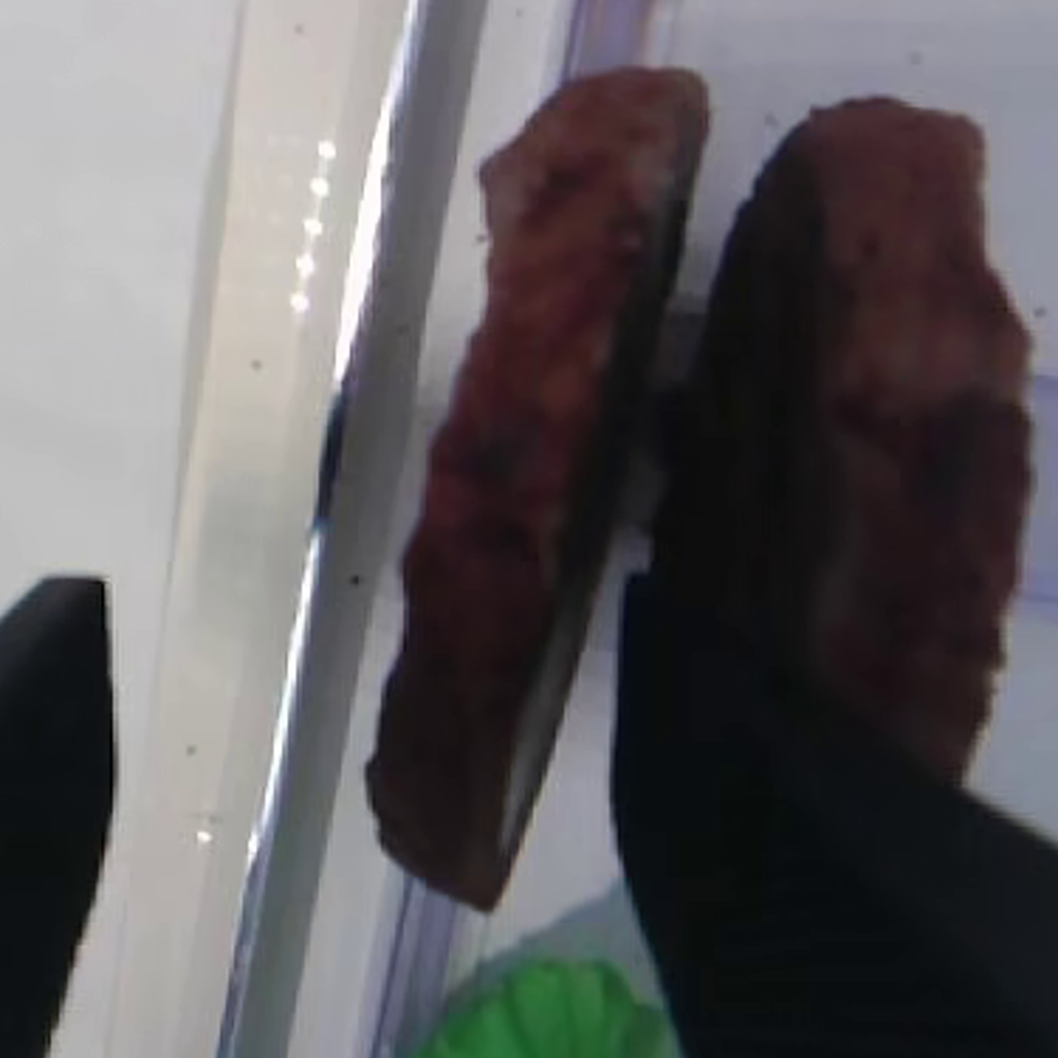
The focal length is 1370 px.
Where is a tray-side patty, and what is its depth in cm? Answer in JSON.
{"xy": [545, 483], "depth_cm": 11.0}
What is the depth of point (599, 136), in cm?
12.0
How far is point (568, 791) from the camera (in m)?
0.21
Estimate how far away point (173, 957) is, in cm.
22.0
